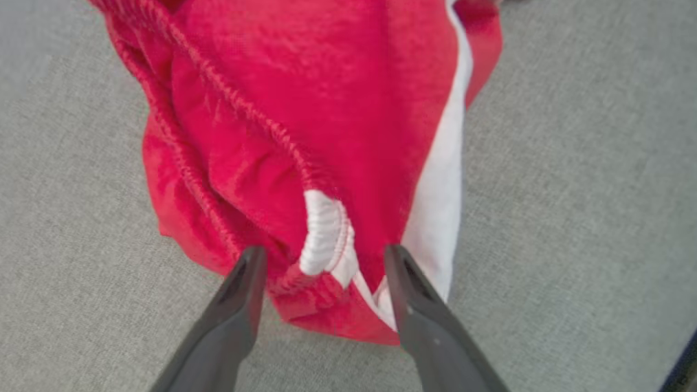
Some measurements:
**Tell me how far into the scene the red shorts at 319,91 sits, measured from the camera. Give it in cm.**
11.3

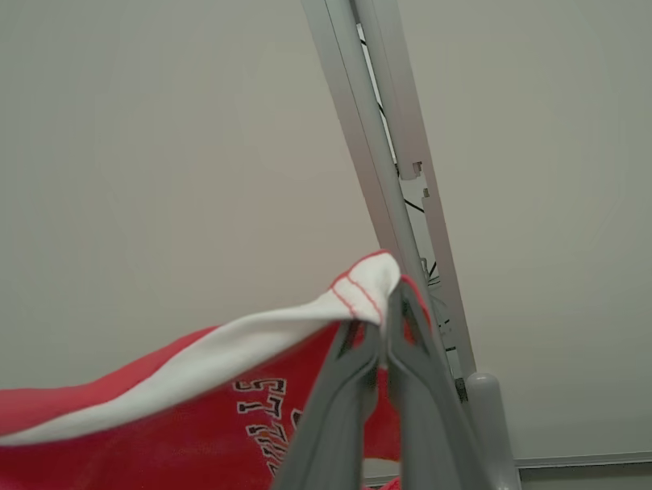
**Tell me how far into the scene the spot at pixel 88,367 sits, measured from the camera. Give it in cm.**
61.1

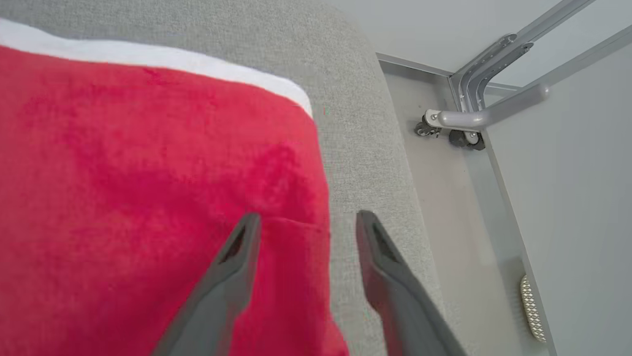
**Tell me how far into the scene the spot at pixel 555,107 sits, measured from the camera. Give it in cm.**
57.9

